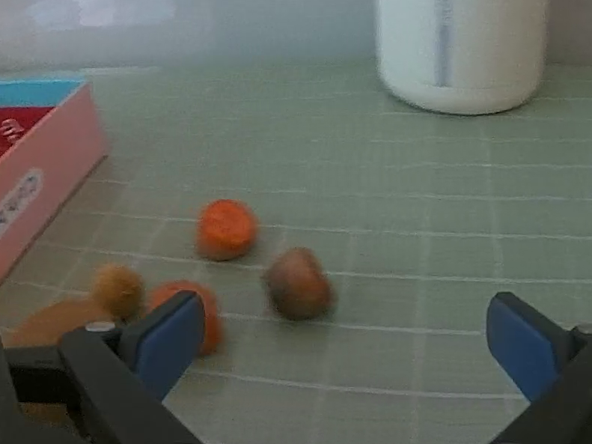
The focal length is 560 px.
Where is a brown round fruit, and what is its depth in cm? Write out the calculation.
Position in the image: (297, 282)
Endpoints: (286, 250), (309, 321)
Span in pixels = sqrt((309 - 286)**2 + (321 - 250)**2) = 75 px
Physical span ~ 3.3 cm
Distance = focal length * physical span / span in pixels = 560 * 3.3 / 75 = 24.6 cm
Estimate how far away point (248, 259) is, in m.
0.28
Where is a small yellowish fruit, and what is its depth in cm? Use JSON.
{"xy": [119, 287], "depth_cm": 23.8}
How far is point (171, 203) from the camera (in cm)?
33.1
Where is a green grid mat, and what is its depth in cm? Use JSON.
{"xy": [585, 222], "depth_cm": 29.3}
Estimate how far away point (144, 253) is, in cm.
29.0
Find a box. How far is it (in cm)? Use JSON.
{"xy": [9, 215], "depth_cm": 27.4}
